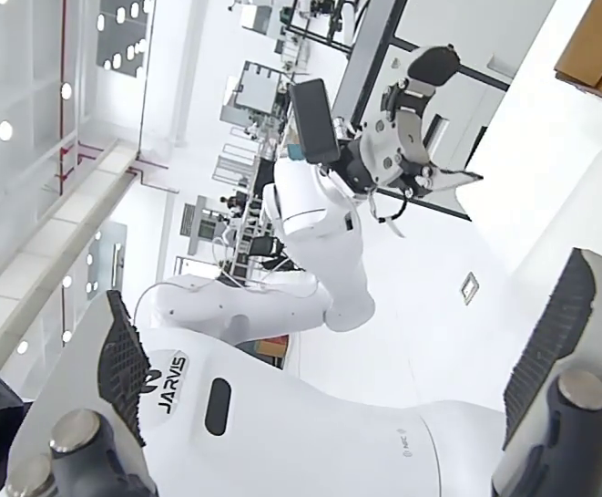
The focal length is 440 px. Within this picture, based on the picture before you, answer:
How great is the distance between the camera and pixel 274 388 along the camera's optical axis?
50.8 centimetres

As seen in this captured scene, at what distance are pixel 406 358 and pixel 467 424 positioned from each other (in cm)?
223.6

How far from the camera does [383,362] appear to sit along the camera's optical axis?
2.98 metres

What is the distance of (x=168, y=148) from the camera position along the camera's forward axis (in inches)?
236.62

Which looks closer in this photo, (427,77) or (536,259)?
(427,77)

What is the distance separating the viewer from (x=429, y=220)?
2.83m

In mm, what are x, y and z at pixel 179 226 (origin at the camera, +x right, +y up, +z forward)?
(-1683, 276, 6174)

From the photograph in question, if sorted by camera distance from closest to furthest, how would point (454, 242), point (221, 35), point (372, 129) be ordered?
point (372, 129) → point (454, 242) → point (221, 35)

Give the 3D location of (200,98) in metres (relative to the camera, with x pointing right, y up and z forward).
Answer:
(-1.281, 1.845, 5.667)

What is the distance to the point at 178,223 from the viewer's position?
6191 millimetres

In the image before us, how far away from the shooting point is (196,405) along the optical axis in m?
0.44

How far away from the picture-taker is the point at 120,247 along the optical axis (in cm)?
618.3

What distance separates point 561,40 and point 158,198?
5888 millimetres

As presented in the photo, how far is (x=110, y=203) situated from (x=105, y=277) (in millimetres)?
1096

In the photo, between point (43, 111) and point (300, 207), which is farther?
point (43, 111)

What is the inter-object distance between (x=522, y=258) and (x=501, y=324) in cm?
126.3

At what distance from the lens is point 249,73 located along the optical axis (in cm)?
420.5

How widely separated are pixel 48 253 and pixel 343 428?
5611mm

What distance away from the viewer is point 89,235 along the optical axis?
566.6 cm

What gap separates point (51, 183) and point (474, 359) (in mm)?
5747

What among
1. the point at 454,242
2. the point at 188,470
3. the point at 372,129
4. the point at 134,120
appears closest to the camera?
the point at 188,470

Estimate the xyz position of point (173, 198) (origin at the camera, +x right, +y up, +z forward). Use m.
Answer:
(-1.743, 0.648, 6.107)
